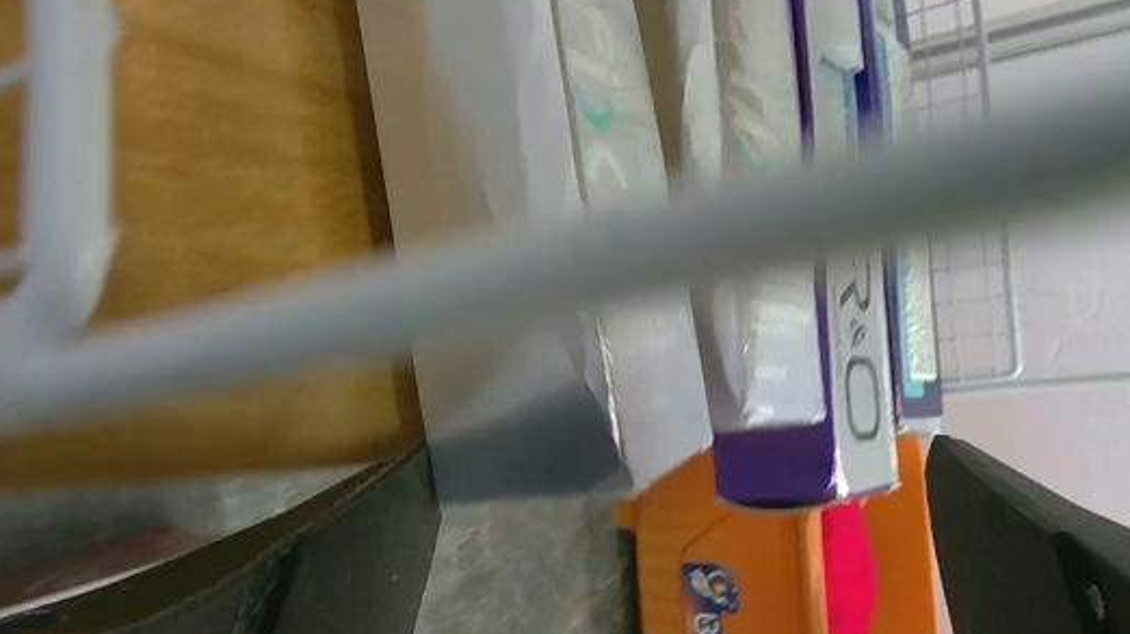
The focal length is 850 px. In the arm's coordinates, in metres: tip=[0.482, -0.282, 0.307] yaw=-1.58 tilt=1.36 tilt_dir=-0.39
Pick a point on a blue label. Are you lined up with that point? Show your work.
Blue label: at (711, 589)
Where the gripper would land if it went straight down: (655, 463)
Error right in the image ≈ 0.392 m
Error up in the image ≈ -0.025 m
Image right, in the arm's axes = (cos(yaw), sin(yaw)) = (cos(-1.58), sin(-1.58)) = (-0.009, -1.000)
Image up, in the arm's axes = (-sin(yaw), cos(yaw)) = (1.000, -0.009)
Move = error right × image right + error up × image up = 0.392 × (-0.009, -1.000) + (-0.025) × (1.000, -0.009) = (-0.029, -0.392) m
Target = tip + move = (0.482, -0.282) + (-0.029, -0.392) = (0.453, -0.674) m
Length of the move = √((-0.029)² + (-0.392)²) = 0.393 m
Lined up (within 0.02 m)? 0.393 ≥ 0.02, so no
